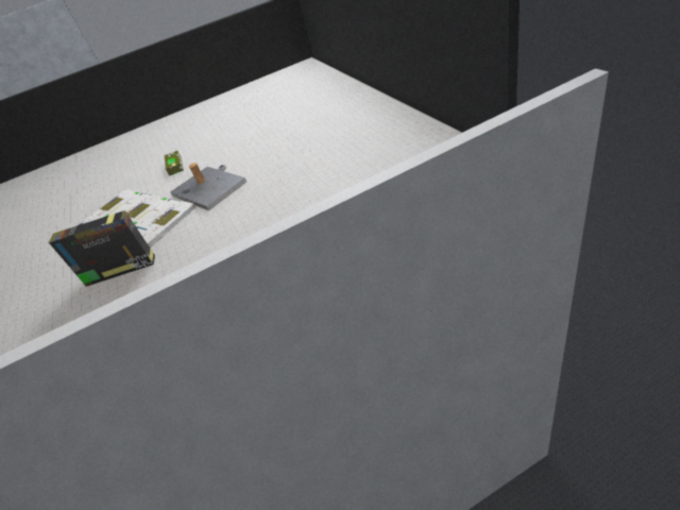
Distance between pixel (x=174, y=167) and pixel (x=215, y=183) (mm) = 165
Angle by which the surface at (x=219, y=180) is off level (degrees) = 0
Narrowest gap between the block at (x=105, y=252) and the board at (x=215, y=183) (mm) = 142
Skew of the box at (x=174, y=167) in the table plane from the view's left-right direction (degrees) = 70
